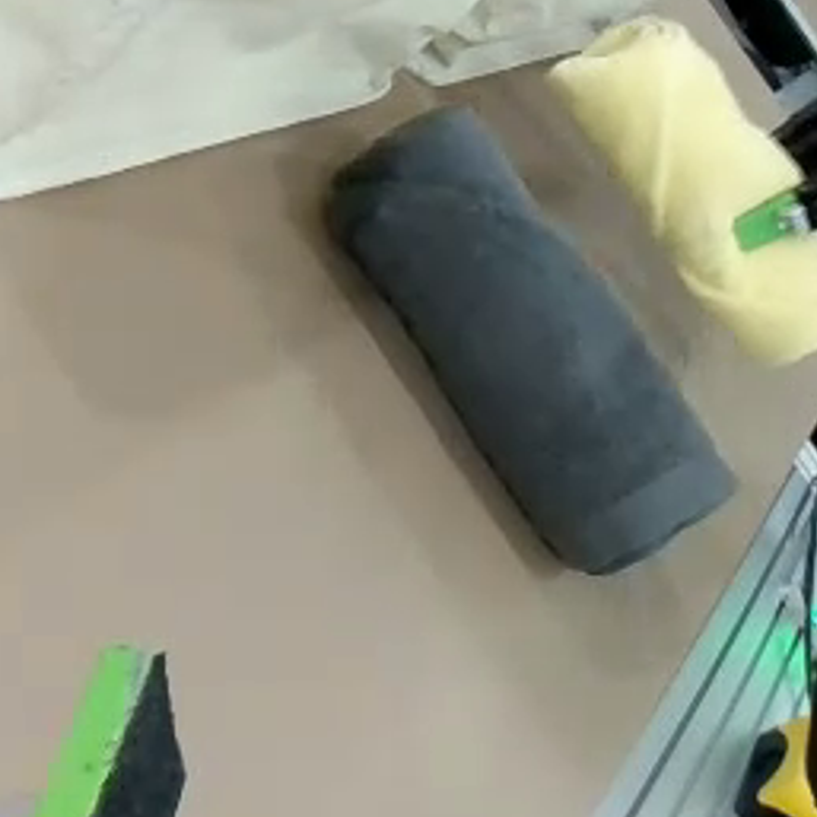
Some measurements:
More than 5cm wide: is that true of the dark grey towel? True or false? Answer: True.
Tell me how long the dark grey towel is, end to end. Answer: Best guess, 20.4cm.
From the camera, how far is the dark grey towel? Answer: Somewhere near 46.7cm.
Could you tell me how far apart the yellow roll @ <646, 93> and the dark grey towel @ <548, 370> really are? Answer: Roughly 21.0cm.
